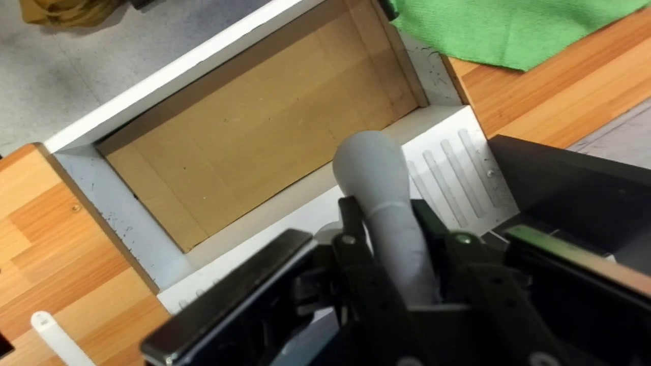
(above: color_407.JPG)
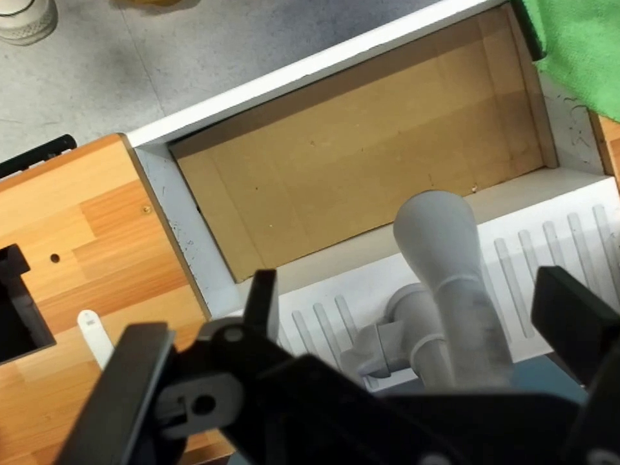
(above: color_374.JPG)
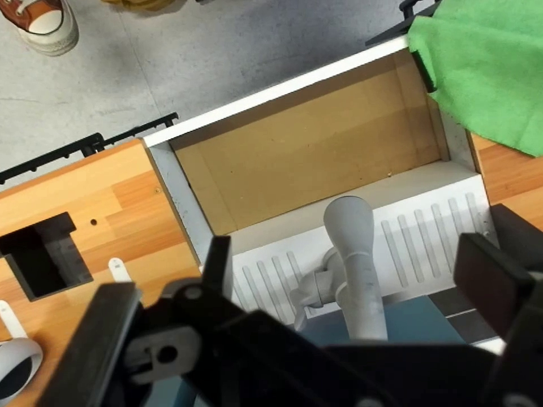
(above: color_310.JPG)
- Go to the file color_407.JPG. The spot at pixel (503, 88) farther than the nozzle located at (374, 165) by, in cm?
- 15.4cm
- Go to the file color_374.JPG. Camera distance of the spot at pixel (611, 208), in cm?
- 33.7cm
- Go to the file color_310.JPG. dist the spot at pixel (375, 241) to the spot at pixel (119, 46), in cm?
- 83.1cm
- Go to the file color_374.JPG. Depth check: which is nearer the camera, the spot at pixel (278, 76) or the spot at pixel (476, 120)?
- the spot at pixel (278, 76)
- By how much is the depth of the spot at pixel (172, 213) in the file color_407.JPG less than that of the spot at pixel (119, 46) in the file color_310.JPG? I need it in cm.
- 56.9cm
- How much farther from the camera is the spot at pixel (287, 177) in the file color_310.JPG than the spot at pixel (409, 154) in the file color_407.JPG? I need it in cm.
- 22.1cm
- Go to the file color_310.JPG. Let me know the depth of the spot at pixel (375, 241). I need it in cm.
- 46.3cm
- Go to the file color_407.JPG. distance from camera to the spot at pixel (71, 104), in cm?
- 83.6cm
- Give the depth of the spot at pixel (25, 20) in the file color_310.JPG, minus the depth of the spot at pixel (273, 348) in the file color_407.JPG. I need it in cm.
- 54.0cm
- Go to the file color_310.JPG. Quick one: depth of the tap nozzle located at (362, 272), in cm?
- 25.9cm
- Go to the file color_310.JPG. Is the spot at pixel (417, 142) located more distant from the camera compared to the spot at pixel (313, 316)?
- yes
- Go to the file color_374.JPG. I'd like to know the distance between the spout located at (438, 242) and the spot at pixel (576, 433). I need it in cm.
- 12.1cm
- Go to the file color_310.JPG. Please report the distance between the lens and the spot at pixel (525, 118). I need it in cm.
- 40.6cm
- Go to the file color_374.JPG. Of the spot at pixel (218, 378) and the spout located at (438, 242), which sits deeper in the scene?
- the spout located at (438, 242)
